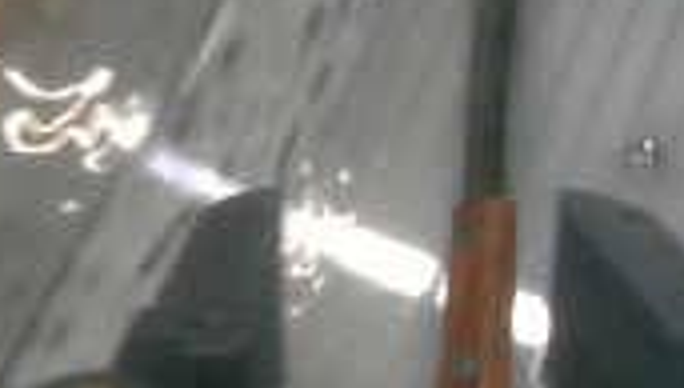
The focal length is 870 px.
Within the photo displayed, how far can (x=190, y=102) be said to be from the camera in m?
0.22

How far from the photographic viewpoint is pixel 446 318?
0.19 meters

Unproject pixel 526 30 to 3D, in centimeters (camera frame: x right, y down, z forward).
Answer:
(4.6, -4.1, 21.9)

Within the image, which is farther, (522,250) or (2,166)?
(522,250)

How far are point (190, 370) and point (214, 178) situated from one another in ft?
0.48

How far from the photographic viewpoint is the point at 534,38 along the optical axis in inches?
8.57

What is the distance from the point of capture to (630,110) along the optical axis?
0.682 ft

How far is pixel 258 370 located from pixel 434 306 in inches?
4.81

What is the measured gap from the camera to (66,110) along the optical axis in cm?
19.1

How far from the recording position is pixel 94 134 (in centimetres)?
20.4

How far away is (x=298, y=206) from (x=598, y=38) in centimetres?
8.5

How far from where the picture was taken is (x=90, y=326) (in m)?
0.21

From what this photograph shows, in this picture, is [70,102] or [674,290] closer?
[674,290]

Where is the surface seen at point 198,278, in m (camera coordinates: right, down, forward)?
(-0.014, 0.008, 0.085)

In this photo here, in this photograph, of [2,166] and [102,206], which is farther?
[102,206]

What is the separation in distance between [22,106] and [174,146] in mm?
51

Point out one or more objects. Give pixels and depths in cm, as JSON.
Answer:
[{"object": "wooden handle", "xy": [474, 362], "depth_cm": 18.6}]

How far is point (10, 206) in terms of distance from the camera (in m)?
0.18
